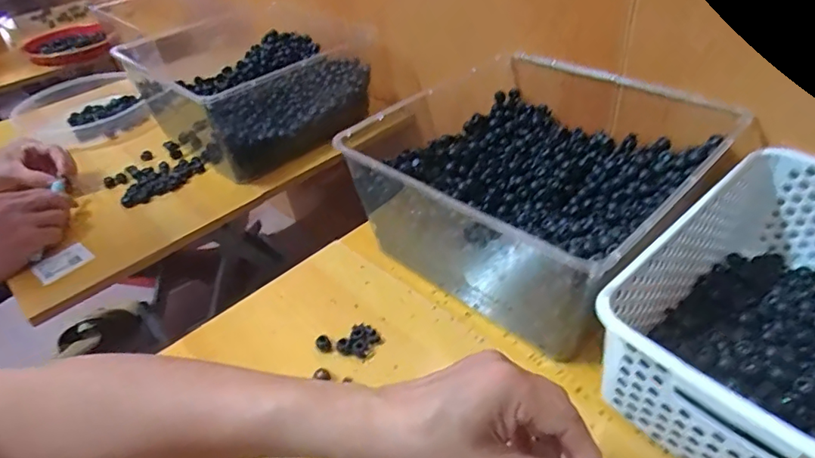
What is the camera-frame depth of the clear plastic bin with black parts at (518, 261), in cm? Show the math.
Edges: (724, 102), (517, 336)
Physical span across the line of sight ≈ 33.5 cm
Apparent span = √((724 - 517)² + (336 - 102)²) = 312 px
Focal length ≈ 520 px
Distance from the camera = focal length × physical span / apparent span = 520 × 33.5 / 312 = 55.8 cm
